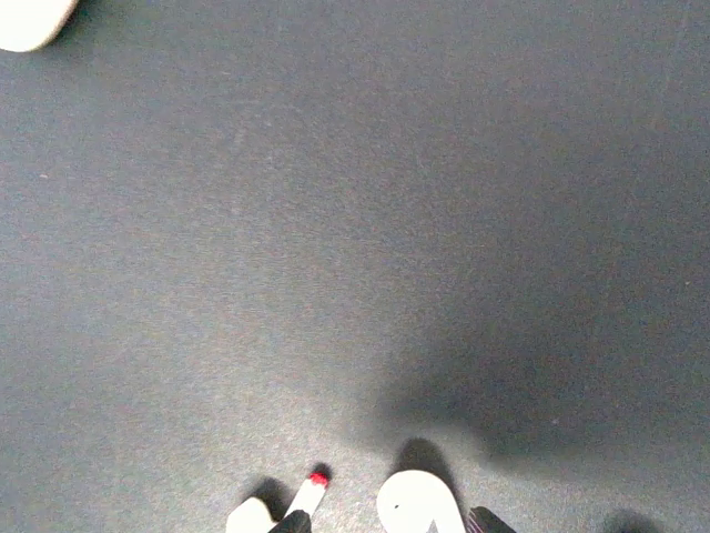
**Check whether the distance from the camera to the spot at pixel <134, 73> is below 10 in.
[A] No [B] Yes**
B

**Depth ordering question: the spot at pixel <559, 274> in front of the spot at pixel <36, 211> relative to the camera?
[A] Yes [B] No**
A

**Range to the spot at pixel <317, 405>?
[A] 5.4 in [B] 44.7 in [C] 10.9 in [D] 22.1 in**
A

**So how far away from us is the spot at pixel <287, 178> in this picture?
[A] 20.5 in [B] 39.5 in [C] 10.6 in [D] 5.5 in**
D

**In the actual world, the spot at pixel <74, 389> is how far from the spot at pixel <137, 233>?
[A] 1.4 in [B] 2.1 in**
B

**What's the length of the vector from the spot at pixel <559, 274> to the spot at pixel <287, 178>?
[A] 3.1 in [B] 1.5 in [C] 0.7 in**
A

**Find the distance between the spot at pixel <317, 405> and the spot at pixel <36, 211>.
[A] 4.4 in [B] 2.9 in**
A

